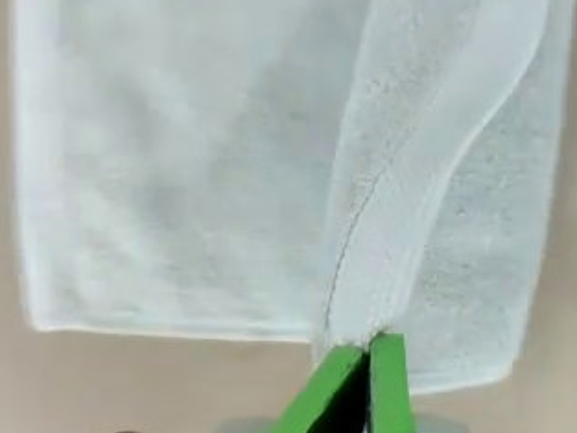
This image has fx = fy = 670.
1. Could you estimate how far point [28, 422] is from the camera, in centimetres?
27.8cm, roughly.
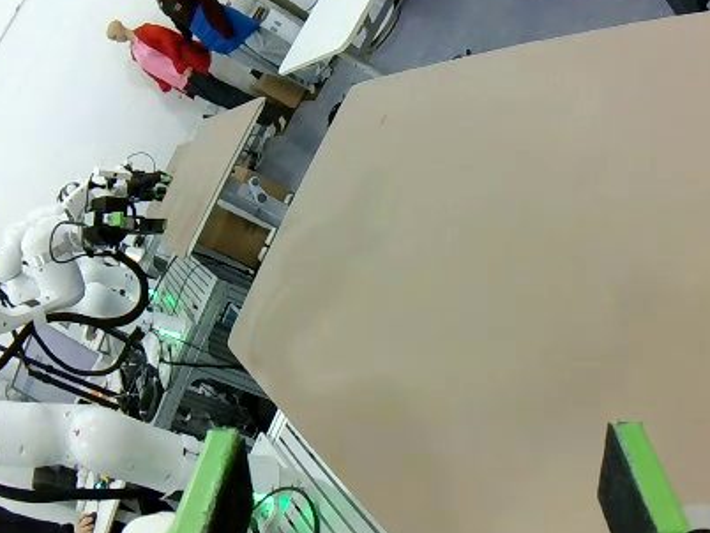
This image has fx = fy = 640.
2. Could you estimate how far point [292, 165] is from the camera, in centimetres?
495.4cm, roughly.
